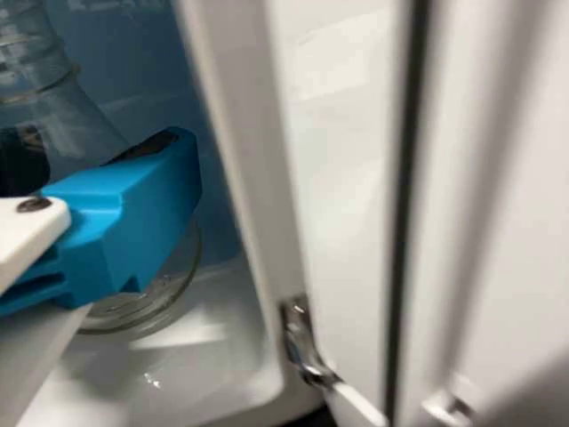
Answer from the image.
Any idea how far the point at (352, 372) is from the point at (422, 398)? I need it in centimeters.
2.6
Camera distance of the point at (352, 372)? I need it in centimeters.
10.8
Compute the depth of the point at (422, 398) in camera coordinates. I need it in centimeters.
8.5
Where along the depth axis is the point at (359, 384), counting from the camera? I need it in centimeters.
10.7
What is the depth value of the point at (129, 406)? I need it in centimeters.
15.6
